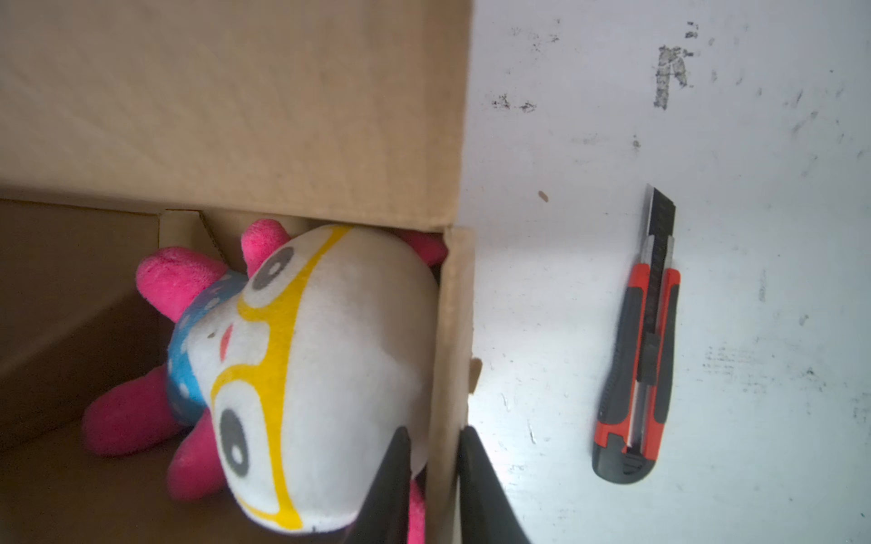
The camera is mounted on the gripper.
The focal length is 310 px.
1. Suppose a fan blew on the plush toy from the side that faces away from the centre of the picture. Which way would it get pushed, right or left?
right
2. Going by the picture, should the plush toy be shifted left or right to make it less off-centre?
right
